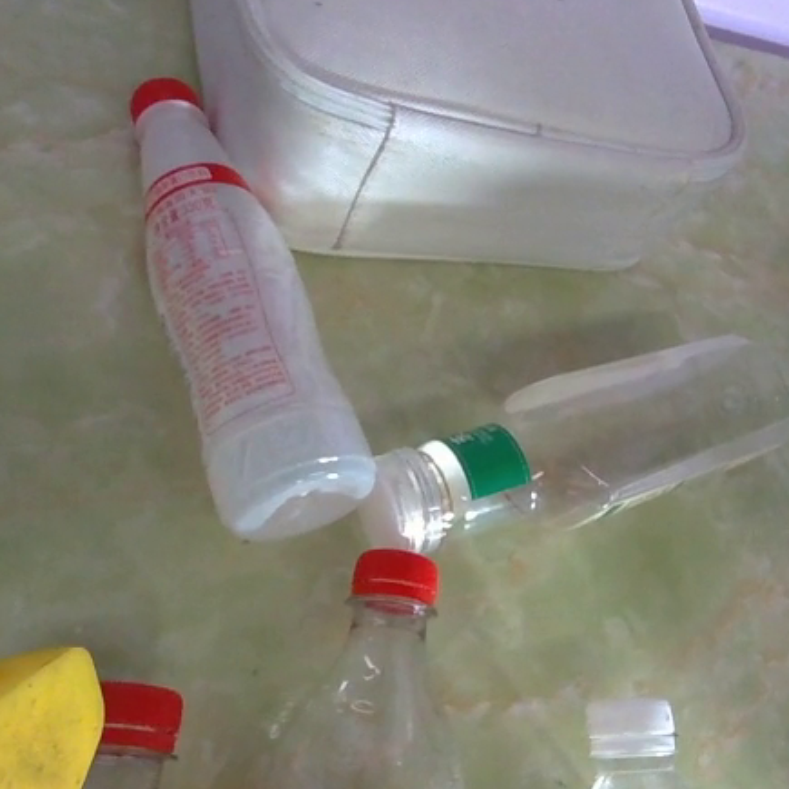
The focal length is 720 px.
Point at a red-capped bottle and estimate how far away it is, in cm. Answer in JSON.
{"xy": [234, 329], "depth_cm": 24.4}
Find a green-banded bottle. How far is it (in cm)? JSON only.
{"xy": [624, 436], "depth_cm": 29.0}
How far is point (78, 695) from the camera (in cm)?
9.1
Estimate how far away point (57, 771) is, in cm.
8.7
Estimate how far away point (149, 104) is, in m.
0.304
